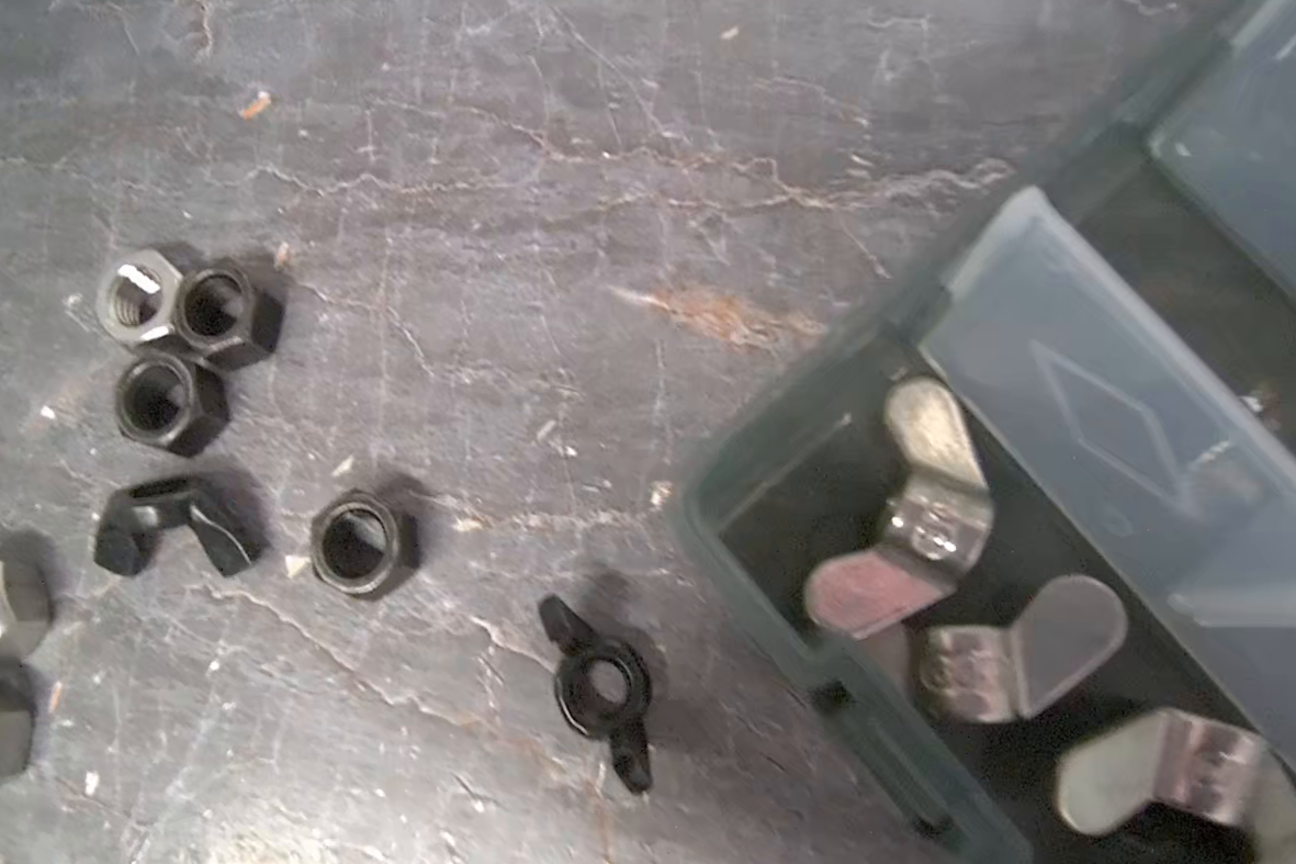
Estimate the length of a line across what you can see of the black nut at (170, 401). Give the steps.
Real size ≈ 2.6 cm
Edges: (116, 384), (228, 419)
Size in pixels = √((228 - 116)² + (419 - 384)²) = 117 px
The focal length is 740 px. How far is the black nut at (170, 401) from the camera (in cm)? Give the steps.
Depth = focal length · real size / size in pixels = 740 · 2.6 / 117 = 16.4 cm
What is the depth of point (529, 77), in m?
0.182
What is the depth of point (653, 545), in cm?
16.6
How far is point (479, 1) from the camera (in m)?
0.186
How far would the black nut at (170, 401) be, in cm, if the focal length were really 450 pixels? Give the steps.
Depth = focal length · real size / size in pixels = 450 · 2.6 / 117 = 10.0 cm
